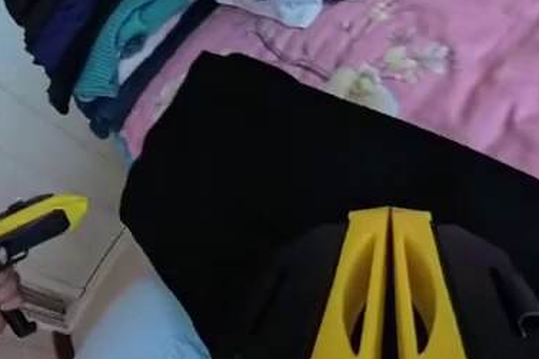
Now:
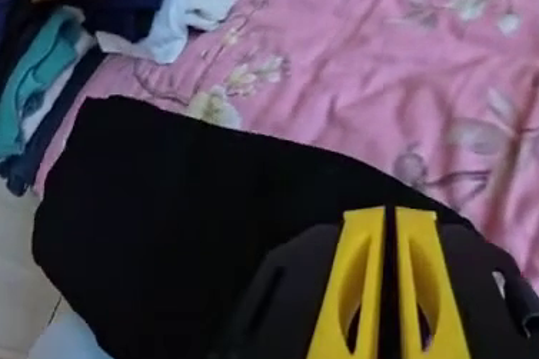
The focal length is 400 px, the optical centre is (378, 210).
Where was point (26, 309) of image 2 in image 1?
[83, 246]
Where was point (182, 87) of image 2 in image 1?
[319, 58]
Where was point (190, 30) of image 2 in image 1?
out of view
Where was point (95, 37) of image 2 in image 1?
out of view
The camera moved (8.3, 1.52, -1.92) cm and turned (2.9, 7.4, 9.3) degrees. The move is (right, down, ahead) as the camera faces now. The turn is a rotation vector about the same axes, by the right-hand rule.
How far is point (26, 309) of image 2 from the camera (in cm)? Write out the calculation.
Same point in image 1: (83, 246)
Lens distortion: too large to triangulate
Estimated depth ≈ 101.7 cm
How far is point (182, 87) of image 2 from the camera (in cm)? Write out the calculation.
Same point in image 1: (319, 58)
Lens distortion: too large to triangulate
Estimated depth ≈ 39.0 cm
